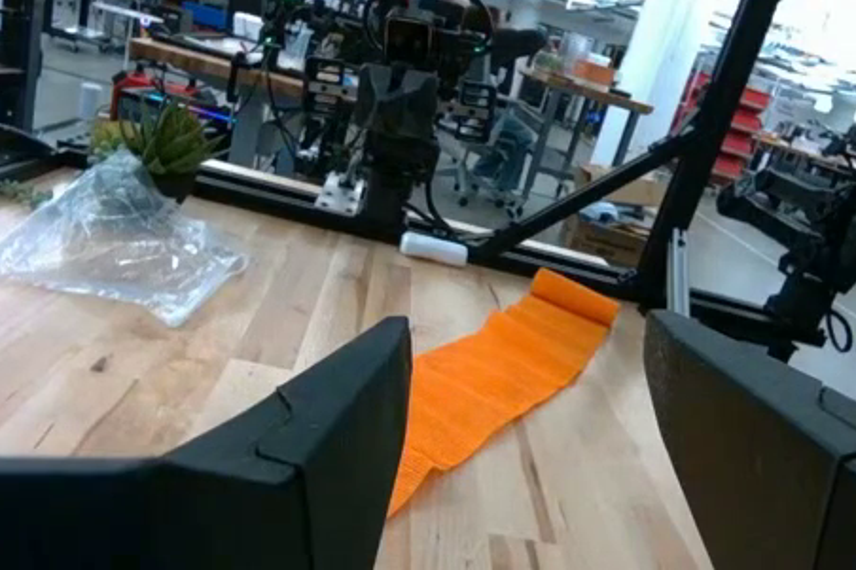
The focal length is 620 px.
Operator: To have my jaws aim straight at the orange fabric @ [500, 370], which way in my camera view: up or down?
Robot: Down
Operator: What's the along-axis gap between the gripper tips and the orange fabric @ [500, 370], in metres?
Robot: 0.37 m
